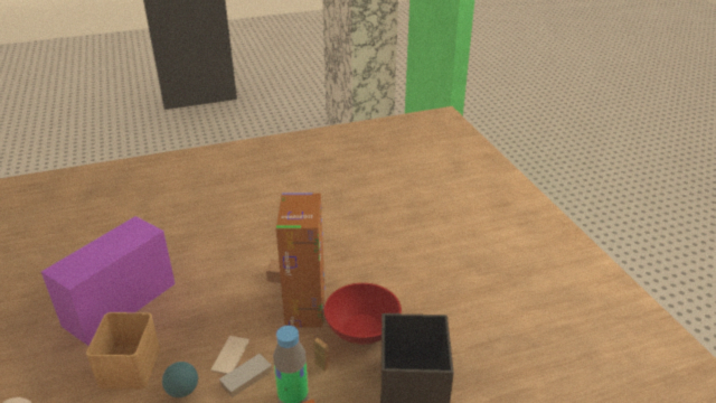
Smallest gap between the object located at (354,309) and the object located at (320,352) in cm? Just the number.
3.4
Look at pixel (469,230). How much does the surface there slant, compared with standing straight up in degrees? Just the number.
90
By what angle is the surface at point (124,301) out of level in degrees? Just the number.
90
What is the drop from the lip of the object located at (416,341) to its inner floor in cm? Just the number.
9.3
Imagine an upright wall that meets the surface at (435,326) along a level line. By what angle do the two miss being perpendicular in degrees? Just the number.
90
